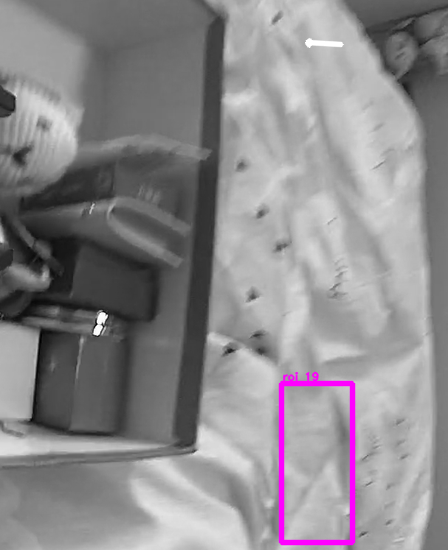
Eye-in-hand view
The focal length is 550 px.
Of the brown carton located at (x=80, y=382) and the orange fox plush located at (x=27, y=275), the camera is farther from the brown carton.
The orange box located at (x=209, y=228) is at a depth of 346 millimetres.
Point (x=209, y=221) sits 347 millimetres from the camera.
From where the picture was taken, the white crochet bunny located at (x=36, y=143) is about 264 millimetres away.
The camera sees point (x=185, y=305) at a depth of 344 millimetres.
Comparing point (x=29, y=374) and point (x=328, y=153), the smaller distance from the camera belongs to point (x=29, y=374).
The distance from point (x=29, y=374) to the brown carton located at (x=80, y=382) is 32 millimetres.
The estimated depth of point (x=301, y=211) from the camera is 708 millimetres.
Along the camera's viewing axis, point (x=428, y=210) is 2160 millimetres out.
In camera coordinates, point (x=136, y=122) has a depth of 395 millimetres.
